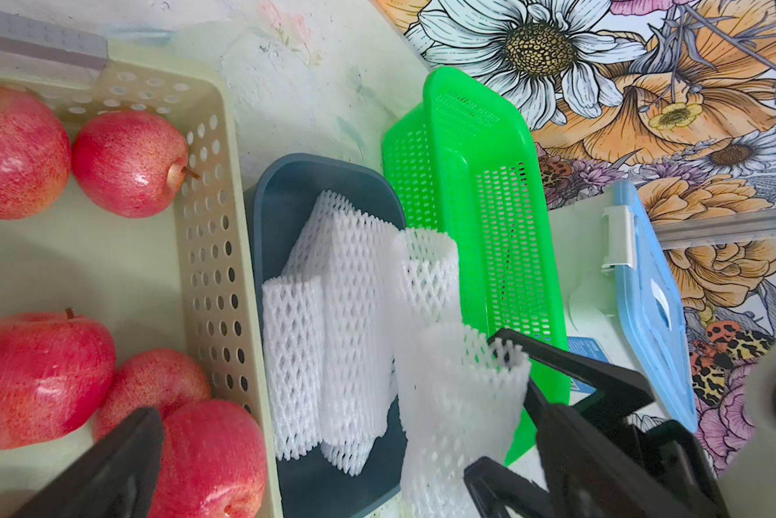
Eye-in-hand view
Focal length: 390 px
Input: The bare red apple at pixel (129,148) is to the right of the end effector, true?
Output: nope
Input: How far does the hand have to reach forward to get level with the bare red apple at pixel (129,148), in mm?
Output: 149
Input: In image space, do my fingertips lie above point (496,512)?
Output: yep
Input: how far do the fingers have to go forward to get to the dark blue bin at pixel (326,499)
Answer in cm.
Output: 10.2
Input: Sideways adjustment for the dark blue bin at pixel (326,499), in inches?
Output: left: 0.8
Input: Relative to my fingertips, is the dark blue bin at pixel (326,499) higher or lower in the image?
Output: lower
